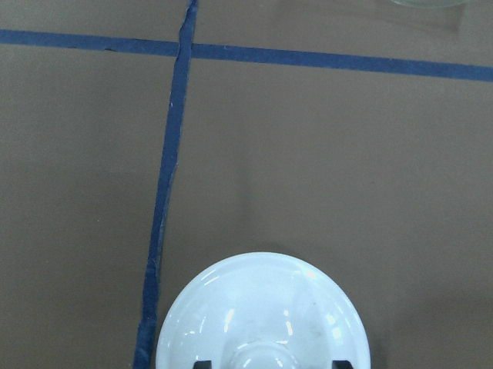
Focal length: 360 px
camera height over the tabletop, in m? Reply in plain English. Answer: The lens's height over the tabletop is 0.209 metres.
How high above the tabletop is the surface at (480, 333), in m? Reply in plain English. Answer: The surface at (480, 333) is 0.000 metres above the tabletop.
